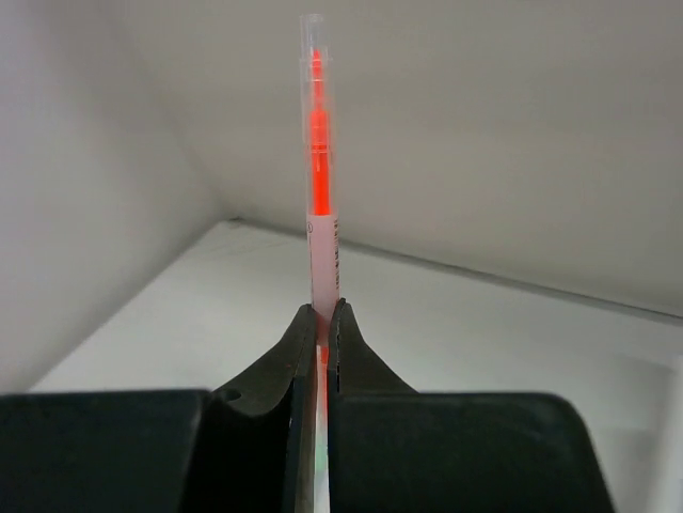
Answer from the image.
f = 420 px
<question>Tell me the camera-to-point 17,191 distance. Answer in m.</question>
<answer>0.678m</answer>
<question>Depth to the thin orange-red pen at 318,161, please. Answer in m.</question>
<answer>0.126m</answer>
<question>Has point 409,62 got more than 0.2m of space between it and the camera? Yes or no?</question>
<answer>Yes</answer>
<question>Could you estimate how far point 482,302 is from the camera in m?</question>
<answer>0.593m</answer>
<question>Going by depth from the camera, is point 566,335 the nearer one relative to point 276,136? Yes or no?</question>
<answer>Yes</answer>
